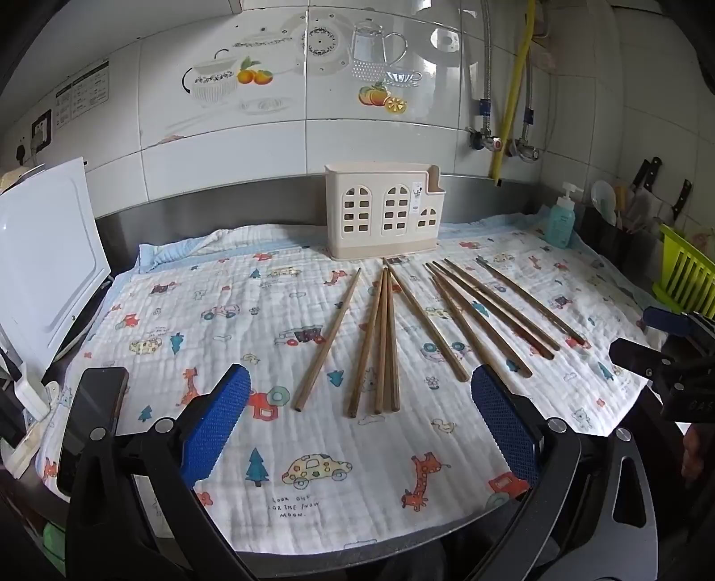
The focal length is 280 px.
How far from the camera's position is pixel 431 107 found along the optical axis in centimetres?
47.3

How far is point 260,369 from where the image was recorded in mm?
246

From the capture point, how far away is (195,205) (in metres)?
0.427

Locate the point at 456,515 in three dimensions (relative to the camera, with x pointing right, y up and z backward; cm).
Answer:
(6.6, -15.6, -13.3)

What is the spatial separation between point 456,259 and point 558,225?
330 millimetres

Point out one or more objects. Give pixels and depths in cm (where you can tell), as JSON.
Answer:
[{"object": "dark phone", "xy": [90, 425]}, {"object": "cream holder", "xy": [384, 209], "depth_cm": 40.2}, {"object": "dark utensil pot", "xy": [612, 236]}, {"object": "teal soap bottle", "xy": [561, 218], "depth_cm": 50.8}, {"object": "white board", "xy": [45, 267]}, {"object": "green rack", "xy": [684, 276]}]

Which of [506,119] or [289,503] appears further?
[506,119]

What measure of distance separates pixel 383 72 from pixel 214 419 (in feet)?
1.896

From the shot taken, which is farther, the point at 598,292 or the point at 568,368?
the point at 598,292

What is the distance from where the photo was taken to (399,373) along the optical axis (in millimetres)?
251

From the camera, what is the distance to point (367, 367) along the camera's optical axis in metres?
0.257

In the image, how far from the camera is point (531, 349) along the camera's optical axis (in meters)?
0.270

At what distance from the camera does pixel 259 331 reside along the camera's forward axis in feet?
0.956

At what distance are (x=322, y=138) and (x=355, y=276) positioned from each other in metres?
0.283

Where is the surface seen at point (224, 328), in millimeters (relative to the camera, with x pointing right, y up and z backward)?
(-158, -46, -289)

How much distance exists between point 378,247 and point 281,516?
1.259 ft

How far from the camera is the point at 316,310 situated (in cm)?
32.5

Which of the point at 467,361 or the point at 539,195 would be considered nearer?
the point at 467,361
